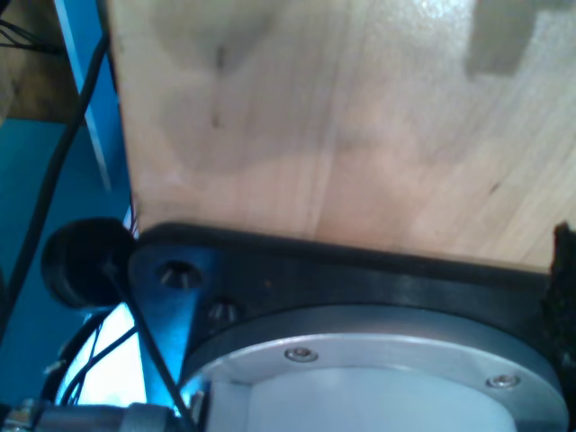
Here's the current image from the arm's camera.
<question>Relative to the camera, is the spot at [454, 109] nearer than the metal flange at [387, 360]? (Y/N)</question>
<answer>Y</answer>
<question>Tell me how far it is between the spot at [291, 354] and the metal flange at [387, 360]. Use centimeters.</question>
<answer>They're about 2.5 cm apart.</answer>
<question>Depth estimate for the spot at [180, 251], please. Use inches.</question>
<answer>Maybe 4.5 in.</answer>
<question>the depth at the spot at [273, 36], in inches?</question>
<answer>I'd estimate 3.2 in.</answer>
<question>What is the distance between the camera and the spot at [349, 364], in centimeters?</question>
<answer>It's roughly 14.1 cm from the lens.</answer>
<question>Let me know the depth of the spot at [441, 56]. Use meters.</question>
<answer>Roughly 0.083 m from the viewpoint.</answer>
